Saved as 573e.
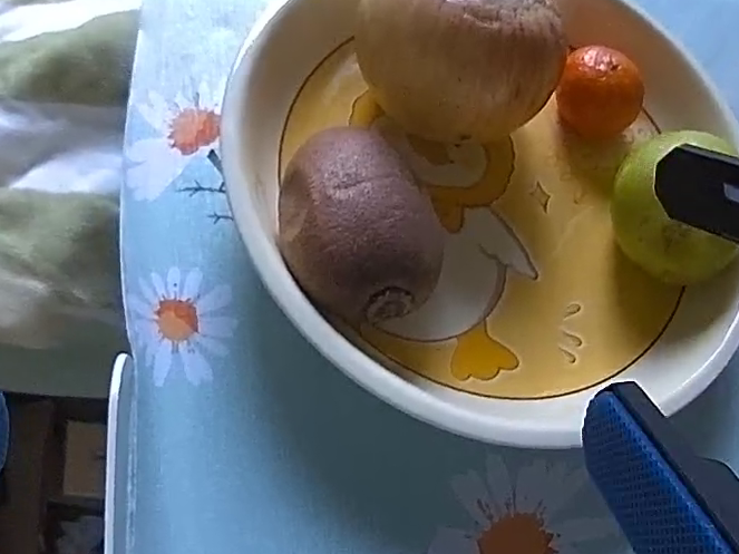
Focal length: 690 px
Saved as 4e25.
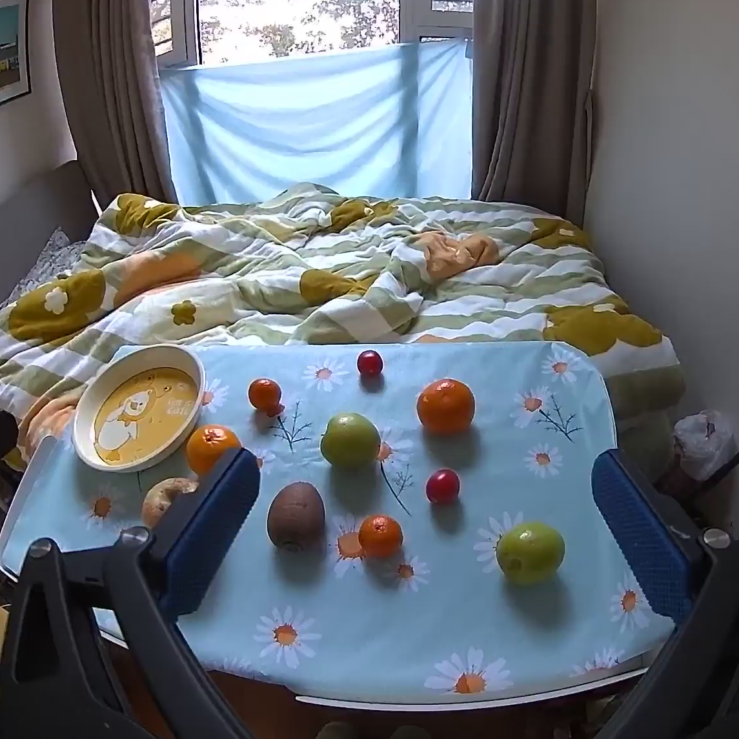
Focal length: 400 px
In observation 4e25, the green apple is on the right.
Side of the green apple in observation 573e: right.
